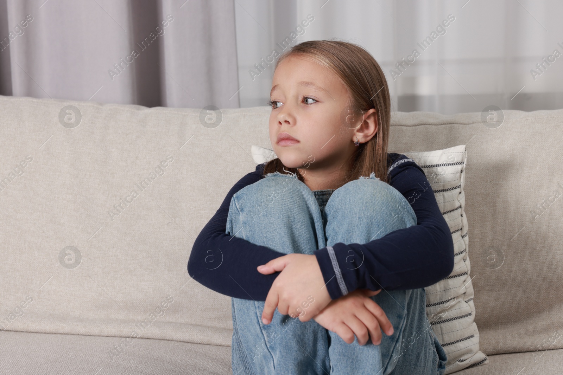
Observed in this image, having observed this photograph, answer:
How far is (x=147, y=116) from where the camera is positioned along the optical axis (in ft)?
3.68

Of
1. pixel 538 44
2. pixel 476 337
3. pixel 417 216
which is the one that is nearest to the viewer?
pixel 417 216

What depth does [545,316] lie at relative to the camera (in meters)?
0.97

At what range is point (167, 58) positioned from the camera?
1.45 m

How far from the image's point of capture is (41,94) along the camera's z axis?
58.6 inches

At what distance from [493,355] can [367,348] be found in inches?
21.4

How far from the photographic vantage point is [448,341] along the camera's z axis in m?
0.89

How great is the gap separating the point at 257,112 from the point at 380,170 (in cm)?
38

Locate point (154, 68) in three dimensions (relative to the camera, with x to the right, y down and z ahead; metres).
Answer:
(-0.46, -0.44, 1.54)

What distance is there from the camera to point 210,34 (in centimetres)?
146

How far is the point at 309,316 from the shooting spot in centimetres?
61

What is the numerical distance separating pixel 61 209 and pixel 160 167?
264mm

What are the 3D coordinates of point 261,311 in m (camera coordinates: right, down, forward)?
(-0.03, 0.20, 0.66)

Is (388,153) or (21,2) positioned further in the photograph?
(21,2)

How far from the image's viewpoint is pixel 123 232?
1031 mm

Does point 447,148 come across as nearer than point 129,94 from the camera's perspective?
Yes

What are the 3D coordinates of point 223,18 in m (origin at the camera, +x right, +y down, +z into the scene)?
(-0.20, -0.57, 1.43)

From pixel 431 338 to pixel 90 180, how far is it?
86 centimetres

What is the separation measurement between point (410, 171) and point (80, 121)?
0.84m

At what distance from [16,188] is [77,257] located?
9.3 inches

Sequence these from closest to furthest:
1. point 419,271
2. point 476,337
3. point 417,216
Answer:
point 419,271, point 417,216, point 476,337

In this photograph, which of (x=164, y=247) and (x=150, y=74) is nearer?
(x=164, y=247)

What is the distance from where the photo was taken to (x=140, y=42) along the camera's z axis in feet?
4.95
